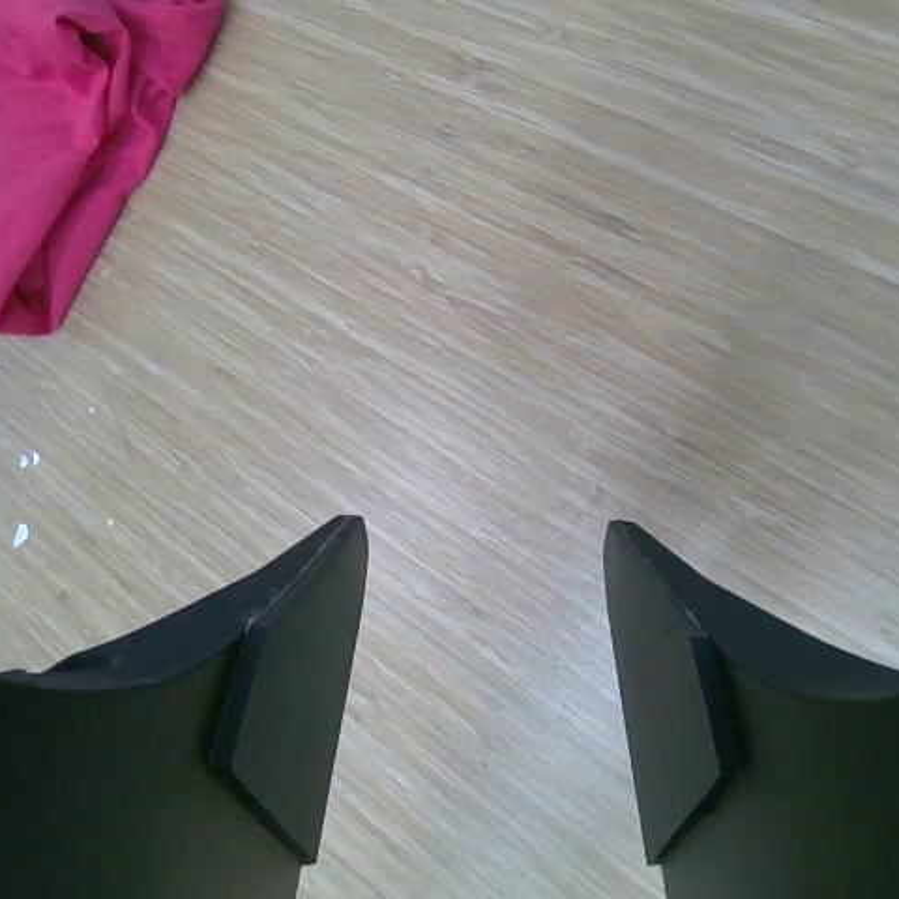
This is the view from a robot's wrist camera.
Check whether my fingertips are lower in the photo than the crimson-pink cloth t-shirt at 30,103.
yes
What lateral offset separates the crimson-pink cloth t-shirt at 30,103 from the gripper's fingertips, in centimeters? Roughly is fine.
left 22
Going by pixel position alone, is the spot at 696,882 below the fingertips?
yes
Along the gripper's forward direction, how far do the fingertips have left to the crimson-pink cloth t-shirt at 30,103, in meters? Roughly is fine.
0.27
